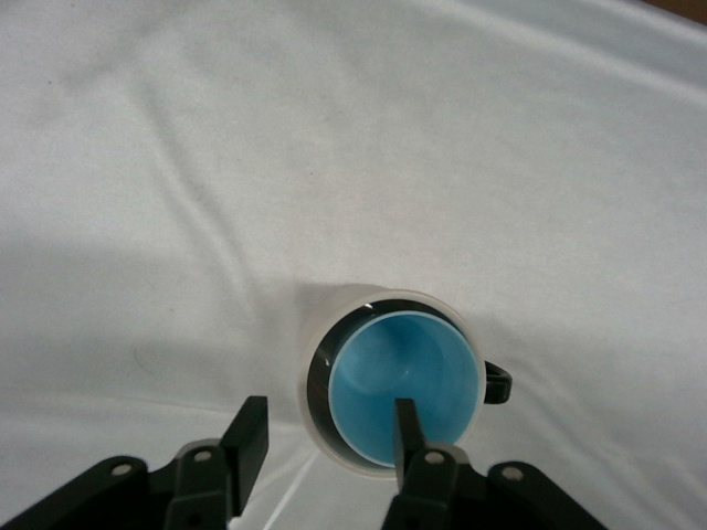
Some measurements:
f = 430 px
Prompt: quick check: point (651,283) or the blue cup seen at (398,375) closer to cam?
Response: the blue cup seen at (398,375)

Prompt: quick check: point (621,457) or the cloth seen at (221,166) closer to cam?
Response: the cloth seen at (221,166)

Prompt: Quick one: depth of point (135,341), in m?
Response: 0.267 m

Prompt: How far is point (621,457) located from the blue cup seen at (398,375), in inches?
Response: 7.9 in

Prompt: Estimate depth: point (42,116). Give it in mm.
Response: 252 mm

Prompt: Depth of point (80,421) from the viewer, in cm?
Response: 26.3 cm

